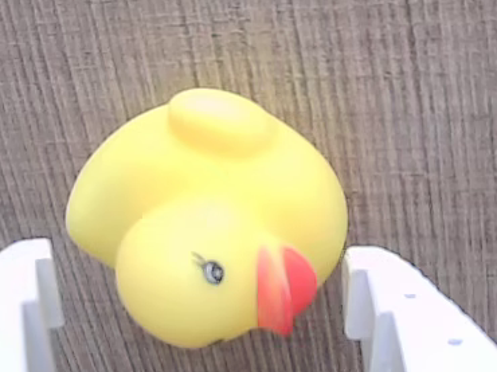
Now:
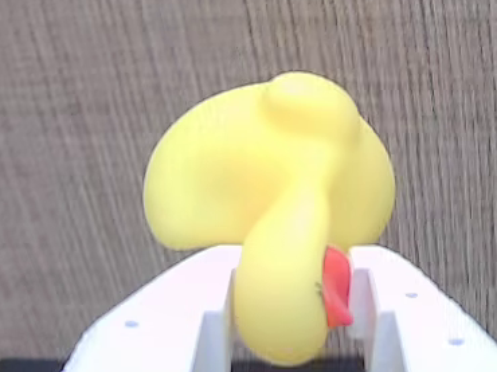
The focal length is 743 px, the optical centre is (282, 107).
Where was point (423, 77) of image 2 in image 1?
[420, 187]
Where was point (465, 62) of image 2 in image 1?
[474, 170]
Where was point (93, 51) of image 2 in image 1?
[21, 144]
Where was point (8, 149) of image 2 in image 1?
out of view
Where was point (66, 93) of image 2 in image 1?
out of view
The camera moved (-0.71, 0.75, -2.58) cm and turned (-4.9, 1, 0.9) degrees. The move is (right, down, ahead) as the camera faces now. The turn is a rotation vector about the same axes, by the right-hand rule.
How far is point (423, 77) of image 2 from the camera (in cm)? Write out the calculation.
In image 1: (420, 187)
Lens distortion: small
With the camera's turn undone = (420, 187) rotated by (4.9, -1, -0.9) degrees = (407, 121)
Shift in y = 121 - 77 = 44 px
Pixels from centre = 121 - 107 = 14 px
Depth = (focal length * move down - pixels from centre * move ahead) / shift = (743 * 0.75 - 14 * (-2.58)) / 44 = (557.25 - (-36.12)) / 44 = 593.37 / 44 = 13.5 cm
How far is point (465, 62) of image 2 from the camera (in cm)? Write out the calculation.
In image 1: (474, 170)
Lens distortion: too large to triangulate
Depth by eye ~ 12.5 cm
